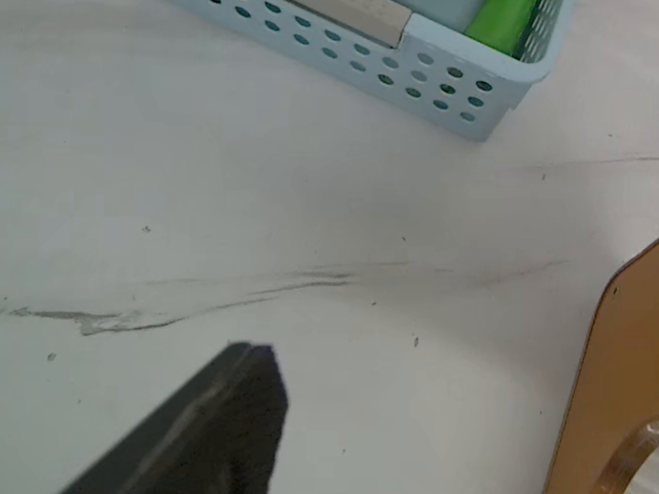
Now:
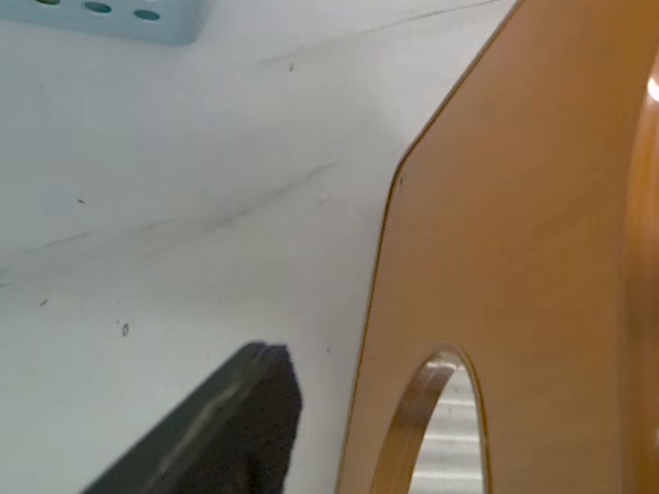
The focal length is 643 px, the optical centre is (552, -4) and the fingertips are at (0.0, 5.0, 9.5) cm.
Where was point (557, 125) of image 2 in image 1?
out of view
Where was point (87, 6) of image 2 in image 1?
[434, 102]
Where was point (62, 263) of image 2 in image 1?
[387, 280]
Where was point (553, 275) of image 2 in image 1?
out of view
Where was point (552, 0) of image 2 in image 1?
out of view
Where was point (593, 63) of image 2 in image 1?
out of view
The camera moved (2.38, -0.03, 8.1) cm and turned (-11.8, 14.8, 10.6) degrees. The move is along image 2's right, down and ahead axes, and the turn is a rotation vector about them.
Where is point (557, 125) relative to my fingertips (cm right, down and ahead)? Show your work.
In image 1: out of view, so can't triangulate
Depth by eye ≈ 13.0 cm
Right of the camera ≈ 0.1 cm
Down from the camera ≈ 2.4 cm
Offset = (right, down, depth) - fingertips = (0.1, 2.4, 13.0) - (0.0, 5.0, 9.5) = (0.1, -2.6, 3.5) cm
Between the fingers? no
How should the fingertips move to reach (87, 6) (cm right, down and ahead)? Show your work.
In image 1: (434, 102)
Lens distortion: small
Without the rotation = (434, 102) rotated by (11.8, -14.8, -10.6) degrees = (265, 9)
Shift in x = 265 - 87 = 178 px
Pixels from centre = 265 - 552 = -287 px
Depth = (focal length × move right - pixels from centre × move ahead) / shift = (643 × 2.38 - (-287) × 8.1) / 178 = (1530.34 - (-2324.7)) / 178 = 3855.04 / 178 = 21.7 cm
Right of the camera = (x - centre x) × depth / focal length = (87 - 552) × 21.7 / 643 = -15.7 cm
Down from the camera = (y - centre y) × depth / focal length = (6 - (-4)) × 21.7 / 643 = 0.3 cm
Offset = (right, down, depth) - fingertips = (-15.7, 0.3, 21.7) - (0.0, 5.0, 9.5) = (-15.7, -4.7, 12.2) cm
Between the fingers? no
